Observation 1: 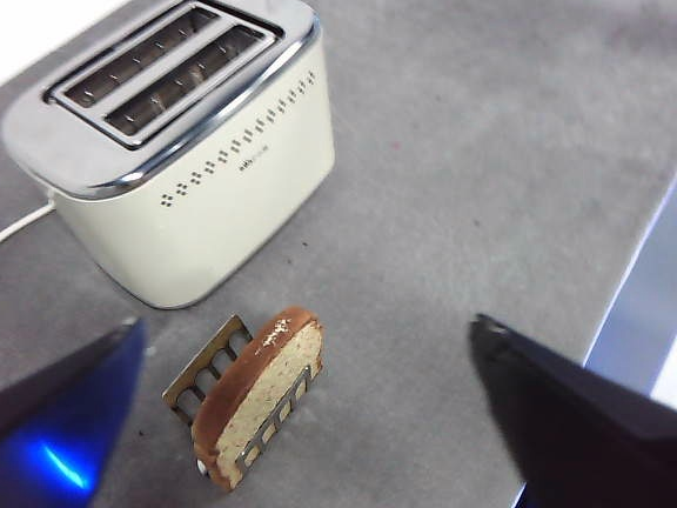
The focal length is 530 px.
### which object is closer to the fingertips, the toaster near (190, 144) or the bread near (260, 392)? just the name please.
the bread

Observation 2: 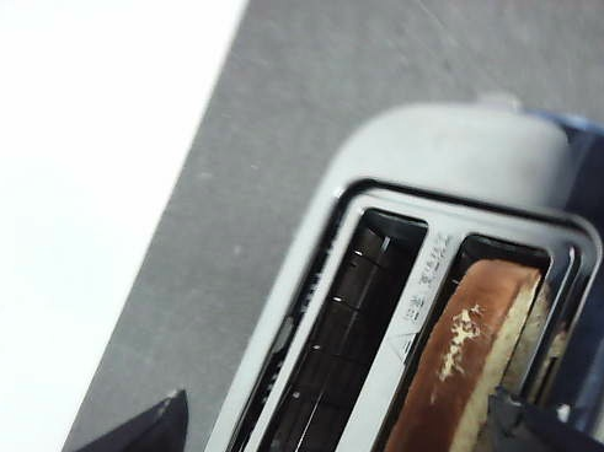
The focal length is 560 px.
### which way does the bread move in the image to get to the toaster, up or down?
up

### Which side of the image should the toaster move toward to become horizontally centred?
left

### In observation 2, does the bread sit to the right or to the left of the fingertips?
right

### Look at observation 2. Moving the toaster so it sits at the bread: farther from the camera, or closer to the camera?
closer

